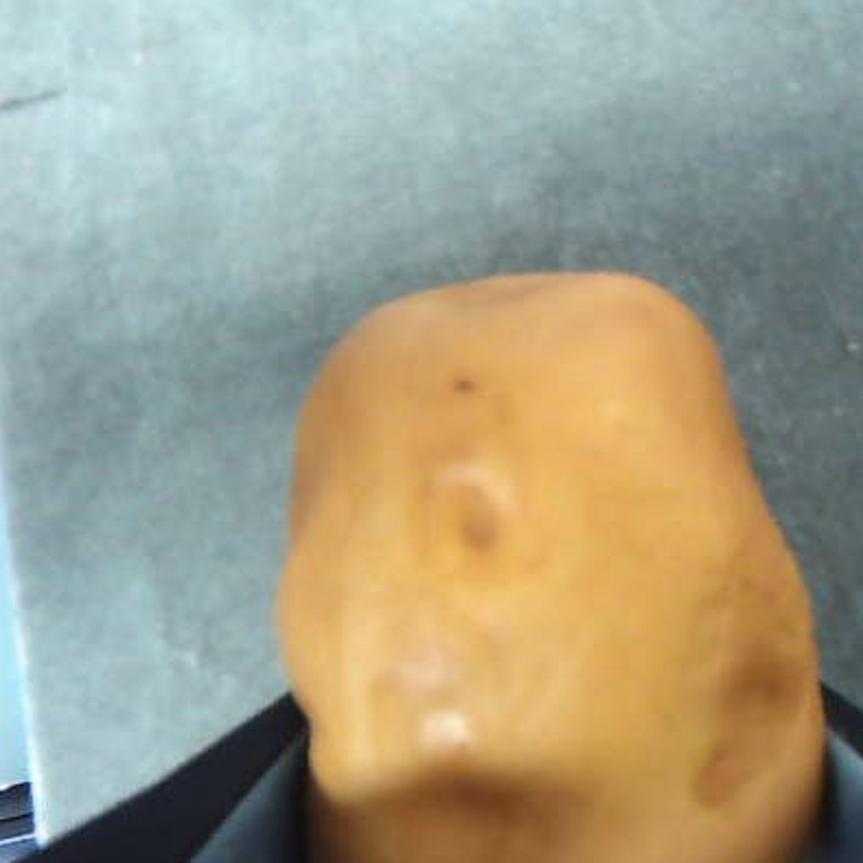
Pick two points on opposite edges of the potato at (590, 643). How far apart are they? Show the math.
Actual size ≈ 5.2 cm
Endpoints: (291, 682), (810, 615)
Size in pixels = √((810 - 291)² + (682 - 615)²) = 523 px
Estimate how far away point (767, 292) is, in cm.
15.7
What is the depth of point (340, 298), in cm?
16.7
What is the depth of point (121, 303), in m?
0.17
